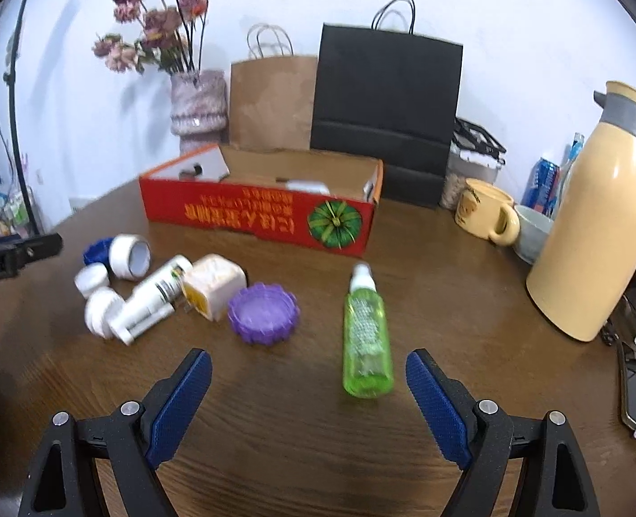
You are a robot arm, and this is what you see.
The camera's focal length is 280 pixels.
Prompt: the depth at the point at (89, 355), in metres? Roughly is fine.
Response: approx. 0.16 metres

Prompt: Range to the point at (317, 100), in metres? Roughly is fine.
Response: approx. 0.43 metres

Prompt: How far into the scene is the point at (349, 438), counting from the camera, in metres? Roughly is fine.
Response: approx. 0.14 metres

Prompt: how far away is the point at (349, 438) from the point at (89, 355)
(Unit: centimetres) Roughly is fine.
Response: approx. 21 centimetres

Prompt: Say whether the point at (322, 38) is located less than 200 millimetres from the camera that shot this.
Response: no

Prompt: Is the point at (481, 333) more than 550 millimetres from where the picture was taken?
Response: no

